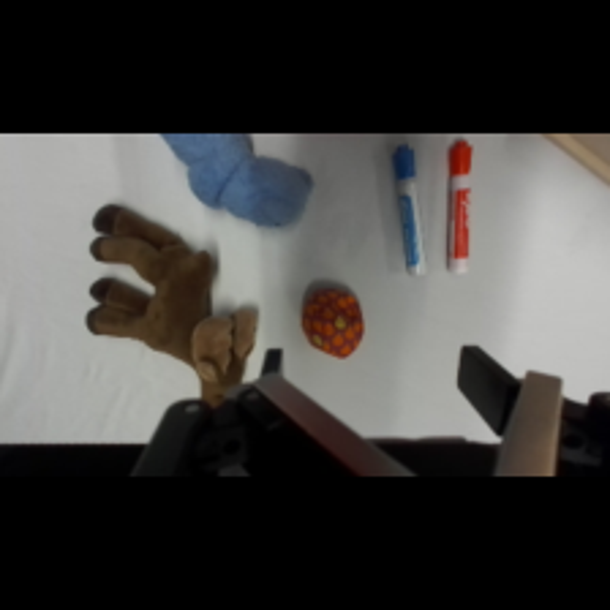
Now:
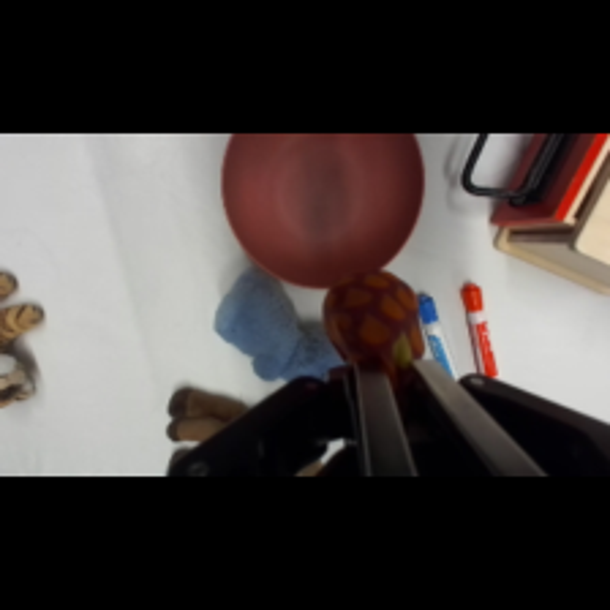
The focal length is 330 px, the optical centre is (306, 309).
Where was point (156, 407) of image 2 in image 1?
[85, 225]
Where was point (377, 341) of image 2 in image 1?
moved
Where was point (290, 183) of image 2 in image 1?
out of view
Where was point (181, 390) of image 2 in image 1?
[110, 206]
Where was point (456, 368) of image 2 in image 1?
[423, 243]
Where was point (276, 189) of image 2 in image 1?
out of view
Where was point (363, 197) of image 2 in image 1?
out of view
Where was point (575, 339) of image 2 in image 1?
[565, 235]
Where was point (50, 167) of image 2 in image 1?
out of view
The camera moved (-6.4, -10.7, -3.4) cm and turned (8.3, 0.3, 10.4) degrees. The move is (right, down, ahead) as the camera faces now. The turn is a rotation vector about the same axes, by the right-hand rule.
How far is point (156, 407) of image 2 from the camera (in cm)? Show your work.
In image 1: (85, 225)
Lens distortion: small
With the camera's turn undone = (85, 225) rotated by (-8.3, -0.3, -10.4) degrees = (79, 314)
Shift in y = 314 − 407 = -93 px
Pixels from centre = 314 − 309 = 5 px
Depth = (focal length × move down − pixels from centre × move ahead) / shift = (330 × (-10.7) − 5 × (-3.4)) / (-93) = (-3531 − (-17)) / (-93) = -3514 / (-93) = 37.8 cm
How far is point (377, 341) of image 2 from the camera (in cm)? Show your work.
In image 1: it moved, so can't triangulate
Depth ≈ 12.4 cm
